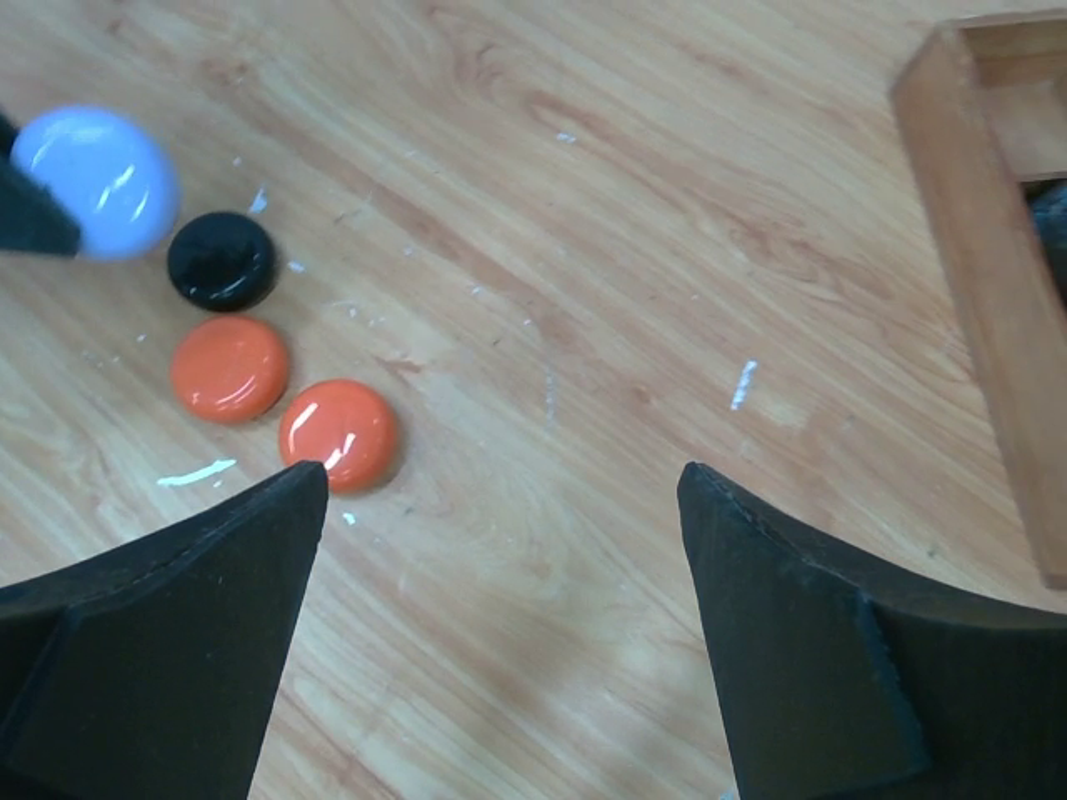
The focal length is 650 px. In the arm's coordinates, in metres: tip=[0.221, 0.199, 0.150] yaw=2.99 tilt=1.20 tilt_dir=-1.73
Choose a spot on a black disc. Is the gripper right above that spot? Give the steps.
Black disc: at (220, 257)
Going straight down, the gripper lands at: (506, 546)
Gap right in the picture ~ -0.131 m
Gap up in the picture ~ 0.126 m
Picture right, in the arm's axes = (cos(yaw), sin(yaw)) = (cos(2.99), sin(2.99)) = (-0.989, 0.151)
Picture up, in the arm's axes = (-sin(yaw), cos(yaw)) = (-0.151, -0.989)
Move = gap right * picture right + gap up * picture up = -0.131 * (-0.989, 0.151) + 0.126 * (-0.151, -0.989) = (0.111, -0.144) m
Target = tip + move = (0.221, 0.199) + (0.111, -0.144) = (0.332, 0.055) m
Distance to move = sqrt(0.111**2 + (-0.144)**2) = 0.182 m
Lined up (within 0.02 m)? 0.182 >= 0.02, so no
